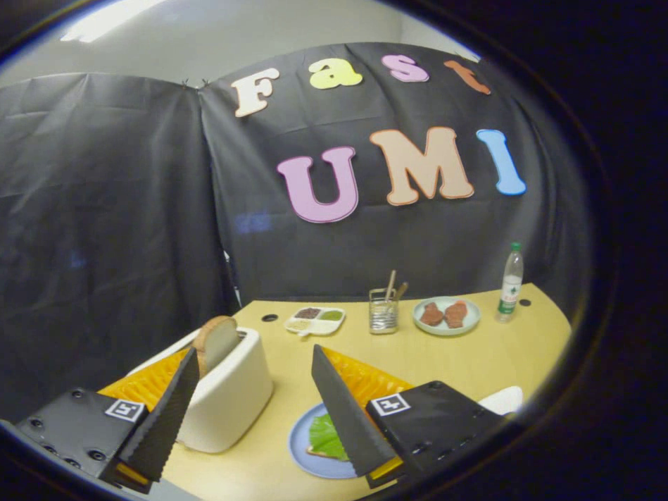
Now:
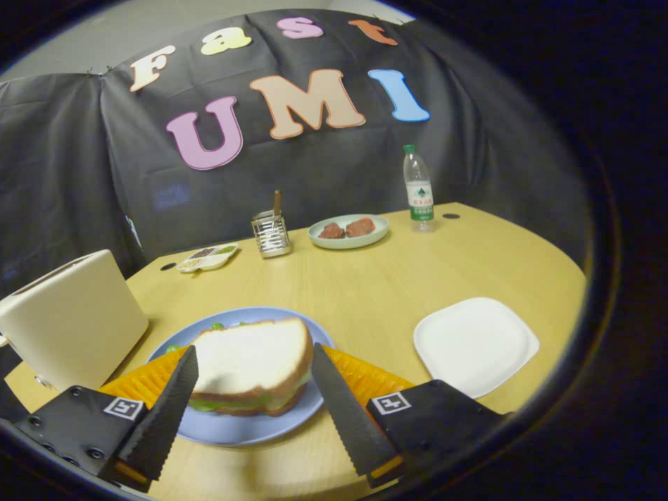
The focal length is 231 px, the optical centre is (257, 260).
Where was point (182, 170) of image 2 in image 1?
[291, 217]
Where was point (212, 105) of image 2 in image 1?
[329, 153]
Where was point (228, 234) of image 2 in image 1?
[327, 291]
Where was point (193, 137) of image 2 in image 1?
[306, 185]
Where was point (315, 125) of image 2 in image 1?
[430, 193]
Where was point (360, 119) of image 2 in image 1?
[469, 190]
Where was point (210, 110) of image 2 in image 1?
[326, 158]
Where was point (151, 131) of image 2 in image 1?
[260, 168]
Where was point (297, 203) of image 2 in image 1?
[400, 271]
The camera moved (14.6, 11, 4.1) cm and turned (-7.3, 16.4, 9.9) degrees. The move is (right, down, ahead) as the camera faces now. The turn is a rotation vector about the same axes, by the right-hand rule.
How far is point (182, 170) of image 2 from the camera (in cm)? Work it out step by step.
Same point in image 1: (291, 217)
Lens distortion: too large to triangulate
Depth ≈ 83.7 cm
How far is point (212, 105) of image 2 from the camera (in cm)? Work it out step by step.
Same point in image 1: (329, 153)
Lens distortion: too large to triangulate
Depth ≈ 71.2 cm
